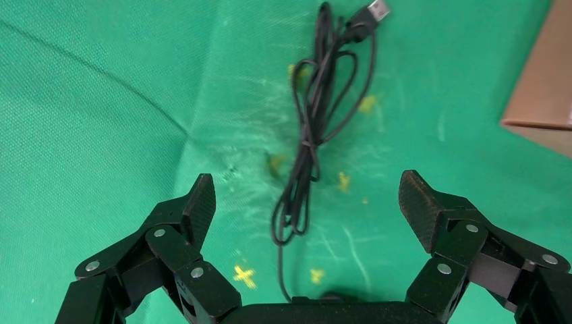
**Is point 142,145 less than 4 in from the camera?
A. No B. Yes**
A

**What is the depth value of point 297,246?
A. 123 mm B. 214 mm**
B

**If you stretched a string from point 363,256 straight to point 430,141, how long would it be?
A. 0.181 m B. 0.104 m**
B

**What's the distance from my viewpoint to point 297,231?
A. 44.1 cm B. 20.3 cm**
B

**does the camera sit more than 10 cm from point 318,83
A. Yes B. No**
A

